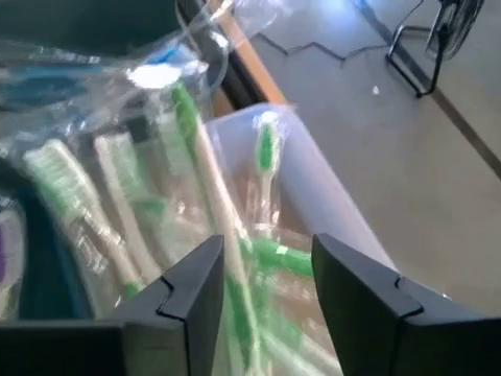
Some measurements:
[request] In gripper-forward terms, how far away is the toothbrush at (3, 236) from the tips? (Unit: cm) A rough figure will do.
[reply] 2 centimetres
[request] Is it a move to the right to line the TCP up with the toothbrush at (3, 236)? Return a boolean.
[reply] False
